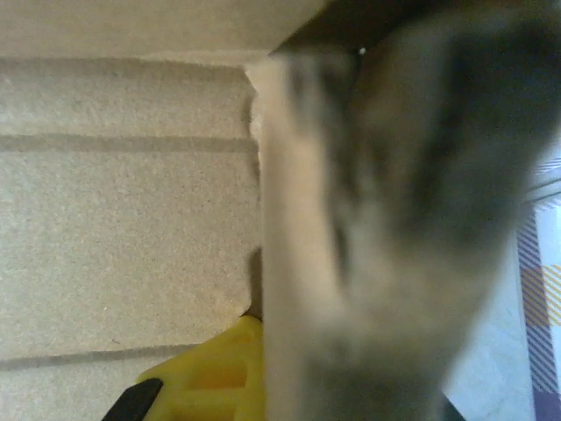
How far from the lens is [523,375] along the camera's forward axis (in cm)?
42.6

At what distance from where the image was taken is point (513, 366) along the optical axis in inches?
16.68

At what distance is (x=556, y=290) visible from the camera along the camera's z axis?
49.5 cm

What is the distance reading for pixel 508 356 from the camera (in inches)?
16.74

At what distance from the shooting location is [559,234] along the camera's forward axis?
20.11 inches

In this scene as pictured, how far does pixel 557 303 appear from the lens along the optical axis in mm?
488

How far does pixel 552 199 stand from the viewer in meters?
0.519
